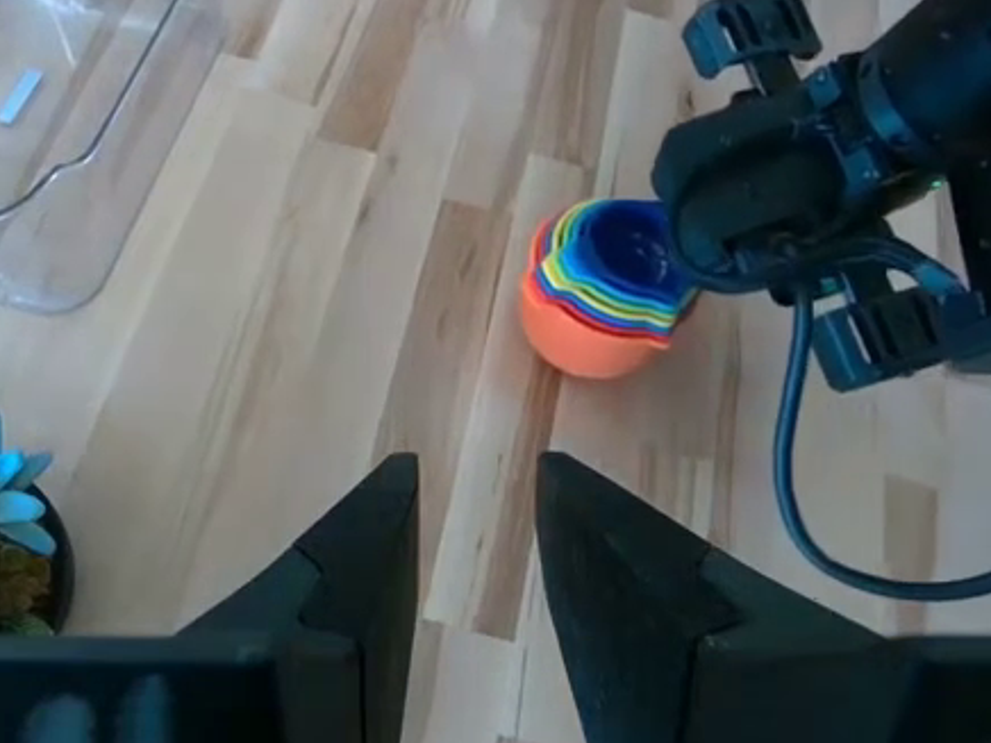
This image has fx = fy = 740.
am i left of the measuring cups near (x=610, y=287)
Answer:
Yep
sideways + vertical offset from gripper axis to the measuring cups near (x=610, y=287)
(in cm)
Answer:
Move the gripper 7.5 centimetres to the right and 2.7 centimetres down.
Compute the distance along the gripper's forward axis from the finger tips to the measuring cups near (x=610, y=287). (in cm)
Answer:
22.7 centimetres ahead.
